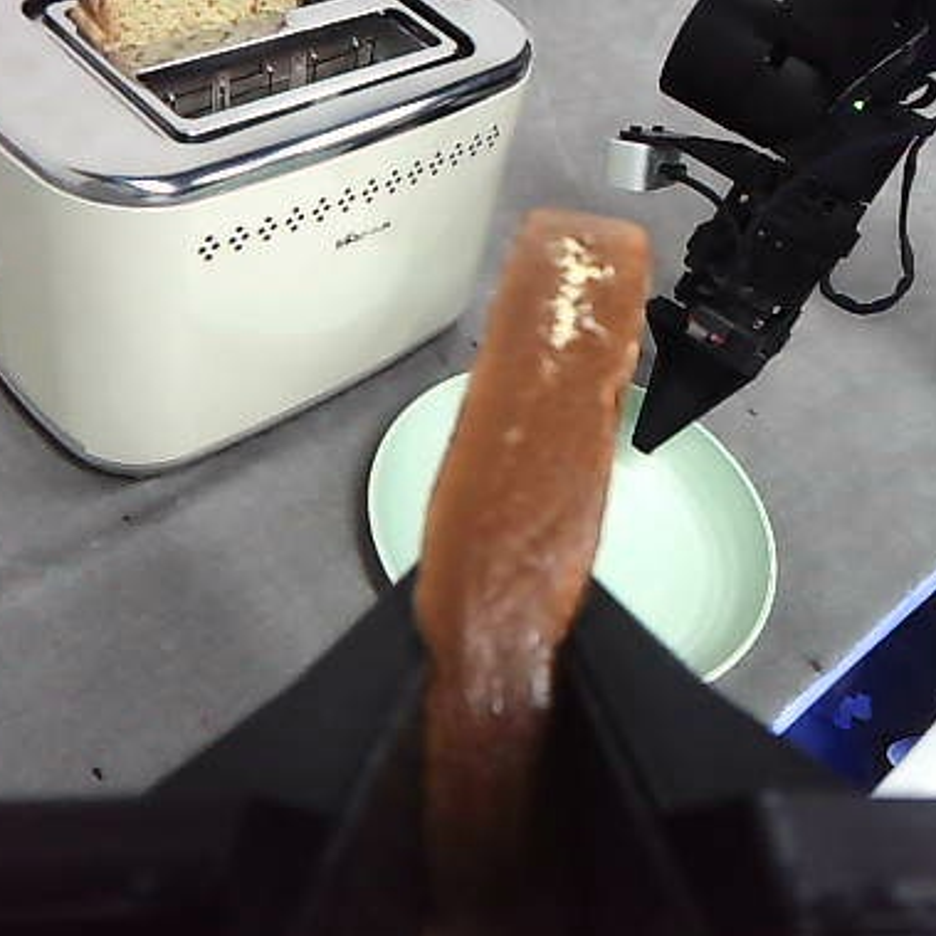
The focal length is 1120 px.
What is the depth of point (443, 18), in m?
0.524
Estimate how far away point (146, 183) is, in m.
0.405
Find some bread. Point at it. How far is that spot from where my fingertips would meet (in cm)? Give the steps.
Where the fingertips would meet: at (503, 623), depth ≈ 12.3 cm
Bread: at (529, 475), depth ≈ 10.3 cm
Ahead = object depth - fingertip depth = 10.3 - 12.3 = -2.0 cm
Right of the fingertips ≈ 0.2 cm
Down from the fingertips ≈ -1.8 cm
Total distance = √(ahead² + right² + down²) = √((-2.0)² + 0.2² + (-1.8)²) = 2.7 cm
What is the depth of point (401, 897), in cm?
9.8
